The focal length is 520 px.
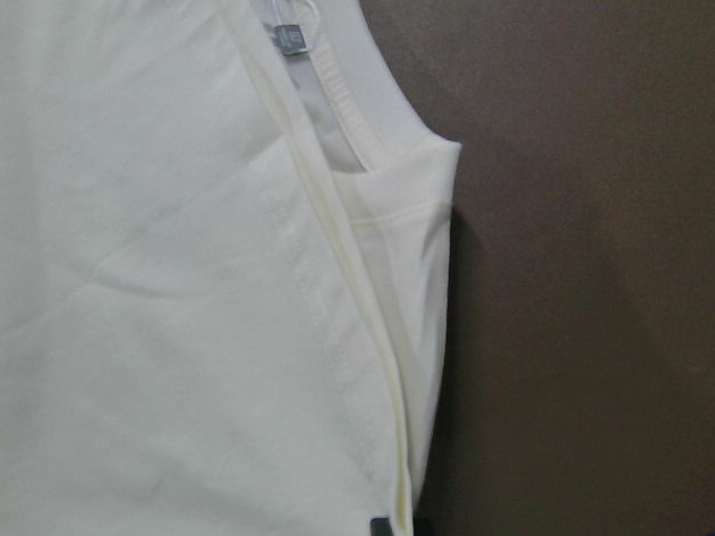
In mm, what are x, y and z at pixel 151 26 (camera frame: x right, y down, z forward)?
(-95, -111, 240)

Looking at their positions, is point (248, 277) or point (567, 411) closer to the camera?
point (567, 411)

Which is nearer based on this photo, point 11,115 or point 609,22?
point 609,22

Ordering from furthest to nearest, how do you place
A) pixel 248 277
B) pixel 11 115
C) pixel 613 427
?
pixel 11 115 > pixel 248 277 > pixel 613 427

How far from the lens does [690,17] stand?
19.9cm

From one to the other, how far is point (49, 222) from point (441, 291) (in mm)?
185

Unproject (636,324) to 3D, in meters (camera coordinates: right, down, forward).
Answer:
(0.104, 0.021, 0.196)

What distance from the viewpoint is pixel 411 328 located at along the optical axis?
7.47 inches

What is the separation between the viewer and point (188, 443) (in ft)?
0.707

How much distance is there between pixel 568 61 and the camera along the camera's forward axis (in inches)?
8.12

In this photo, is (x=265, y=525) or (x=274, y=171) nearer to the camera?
(x=265, y=525)

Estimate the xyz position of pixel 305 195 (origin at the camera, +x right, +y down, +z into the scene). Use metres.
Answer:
(-0.022, -0.030, 0.216)

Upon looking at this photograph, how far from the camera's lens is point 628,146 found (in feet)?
0.657

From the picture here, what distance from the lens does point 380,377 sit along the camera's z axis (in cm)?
18.9

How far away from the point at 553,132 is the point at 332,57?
0.097 m

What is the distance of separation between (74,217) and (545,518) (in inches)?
9.42

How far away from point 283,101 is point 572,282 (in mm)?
140

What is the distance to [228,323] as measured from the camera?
221 millimetres

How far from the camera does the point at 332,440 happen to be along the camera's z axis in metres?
0.198

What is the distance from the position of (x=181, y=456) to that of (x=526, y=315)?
0.150 meters

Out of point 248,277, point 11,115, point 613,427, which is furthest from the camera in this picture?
point 11,115

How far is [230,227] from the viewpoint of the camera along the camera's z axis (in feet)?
0.742
